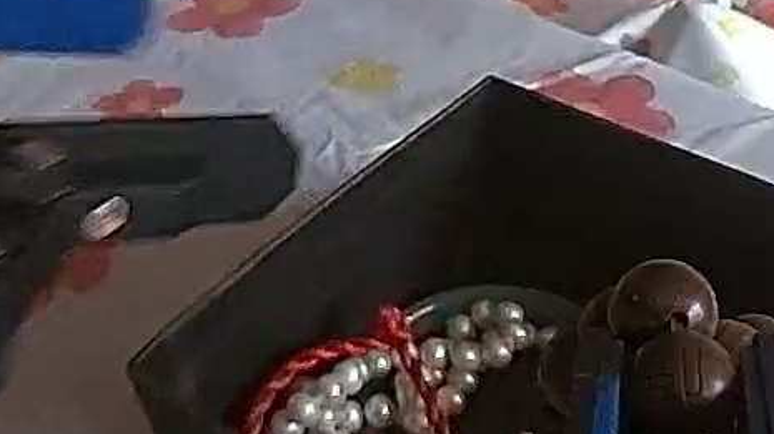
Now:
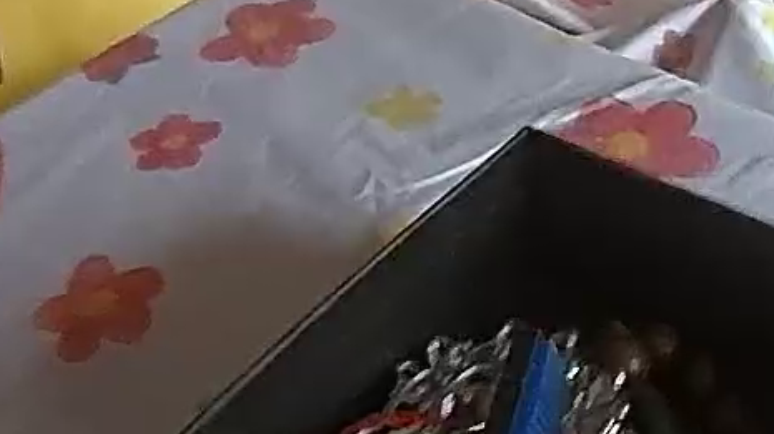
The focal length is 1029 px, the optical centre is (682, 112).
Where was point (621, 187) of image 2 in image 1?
[579, 131]
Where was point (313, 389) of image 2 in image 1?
[262, 324]
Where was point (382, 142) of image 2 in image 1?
[343, 108]
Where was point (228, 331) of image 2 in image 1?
[186, 281]
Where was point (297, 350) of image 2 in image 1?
[256, 275]
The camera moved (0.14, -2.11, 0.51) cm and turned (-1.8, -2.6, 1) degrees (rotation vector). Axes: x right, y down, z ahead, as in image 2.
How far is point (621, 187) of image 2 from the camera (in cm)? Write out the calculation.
In image 1: (579, 131)
Lens distortion: small
Without the rotation = (579, 131) rotated by (1.8, 2.6, -1) degrees = (626, 100)
Disparity in y = 100 - 187 = -87 px
Pixels from centre = 100 - 112 = -12 px
Depth = (focal length × move down - pixels from centre × move ahead) / disparity = (1029 × (-2.11) - (-12) × 0.51) / (-87) = (-2171.19 - (-6.12)) / (-87) = -2165.07 / (-87) = 24.9 cm
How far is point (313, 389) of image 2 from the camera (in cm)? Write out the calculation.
In image 1: (262, 324)
Lens distortion: too large to triangulate
Depth ≈ 21.5 cm
